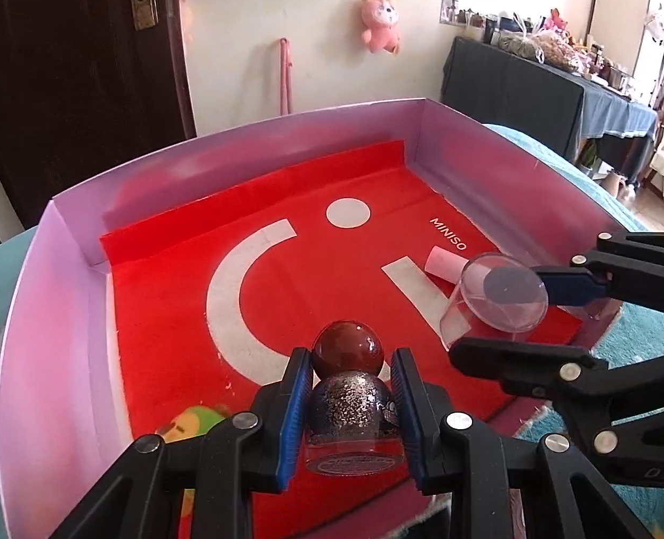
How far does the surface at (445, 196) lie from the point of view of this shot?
0.253 m

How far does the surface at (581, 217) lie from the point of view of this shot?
0.162 m

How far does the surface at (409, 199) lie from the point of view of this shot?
0.247 m

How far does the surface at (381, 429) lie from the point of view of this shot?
0.085 m

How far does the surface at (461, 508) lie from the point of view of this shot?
0.052 m

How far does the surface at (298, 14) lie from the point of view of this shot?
0.868 m

